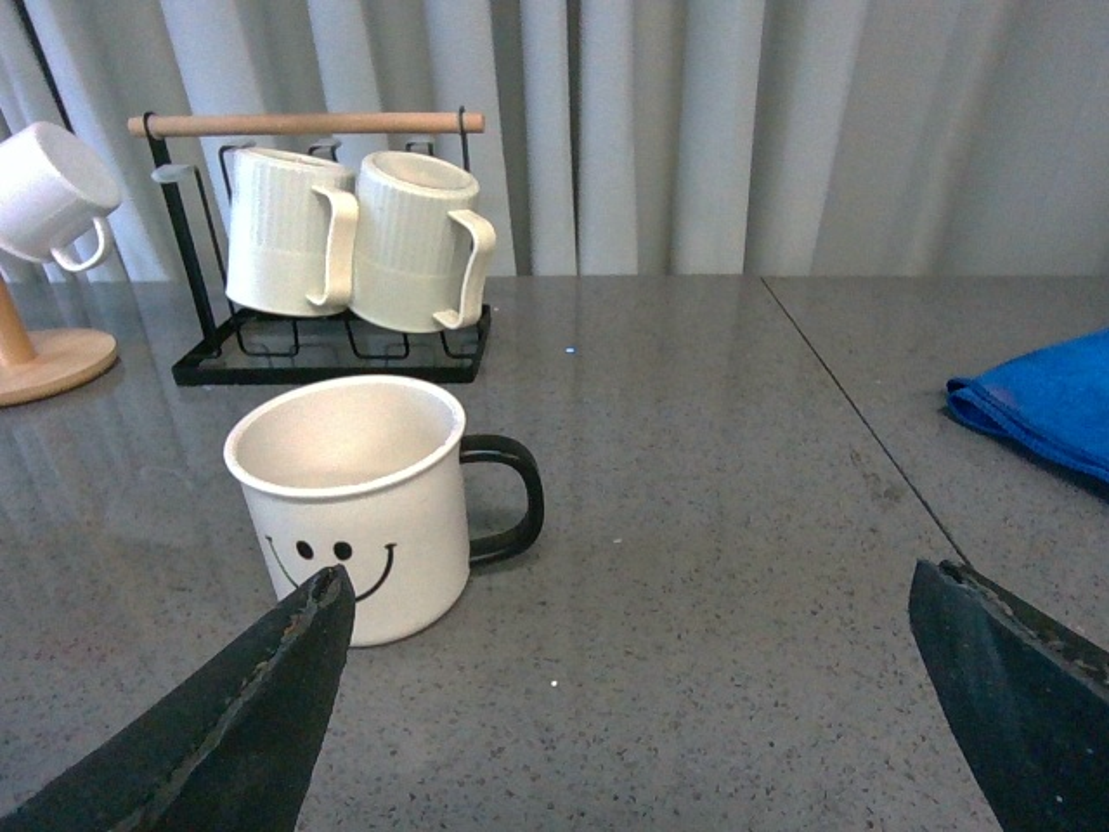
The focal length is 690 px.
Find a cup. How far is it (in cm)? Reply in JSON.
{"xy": [356, 503], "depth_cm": 24.9}
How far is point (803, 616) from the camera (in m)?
0.306
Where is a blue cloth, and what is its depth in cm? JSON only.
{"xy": [1042, 401], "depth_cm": 42.5}
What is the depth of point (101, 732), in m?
0.259
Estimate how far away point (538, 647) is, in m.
0.294
